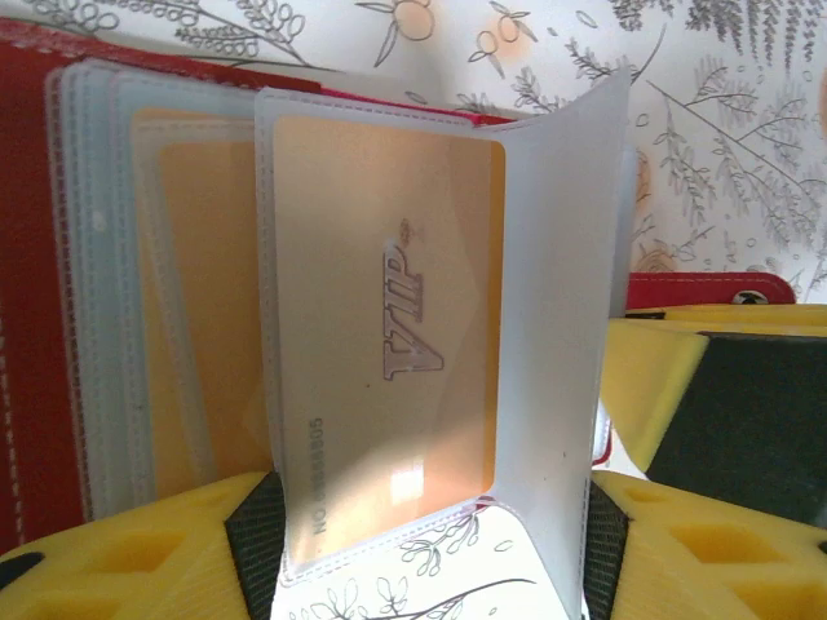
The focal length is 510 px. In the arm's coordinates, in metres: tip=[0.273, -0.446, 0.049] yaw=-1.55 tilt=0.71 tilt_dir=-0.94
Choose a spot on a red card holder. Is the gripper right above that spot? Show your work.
Red card holder: at (34, 388)
Going straight down, the gripper lands at: (394, 474)
Error right in the picture ≈ -0.058 m
Error up in the picture ≈ 0.025 m
Picture right, in the arm's axes = (cos(yaw), sin(yaw)) = (cos(-1.55), sin(-1.55)) = (0.021, -1.000)
Picture up, in the arm's axes = (-sin(yaw), cos(yaw)) = (1.000, 0.021)
Move = error right * picture right + error up * picture up = -0.058 * (0.021, -1.000) + 0.025 * (1.000, 0.021) = (0.024, 0.059) m
Target = tip + move = (0.273, -0.446) + (0.024, 0.059) = (0.297, -0.387) m
Length of the move = sqrt(0.024^2 + 0.059^2) = 0.064 m
Lined up (within 0.02 m)? 0.064 >= 0.02, so no
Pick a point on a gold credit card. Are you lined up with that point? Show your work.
Gold credit card: at (388, 297)
Going straight down, the gripper lands at: (394, 474)
Error right in the picture ≈ -0.002 m
Error up in the picture ≈ 0.037 m
Picture right, in the arm's axes = (cos(yaw), sin(yaw)) = (cos(-1.55), sin(-1.55)) = (0.021, -1.000)
Picture up, in the arm's axes = (-sin(yaw), cos(yaw)) = (1.000, 0.021)
Move = error right * picture right + error up * picture up = -0.002 * (0.021, -1.000) + 0.037 * (1.000, 0.021) = (0.037, 0.003) m
Target = tip + move = (0.273, -0.446) + (0.037, 0.003) = (0.310, -0.443) m
Length of the move = sqrt(0.037^2 + 0.003^2) = 0.037 m
Lined up (within 0.02 m)? 0.037 >= 0.02, so no
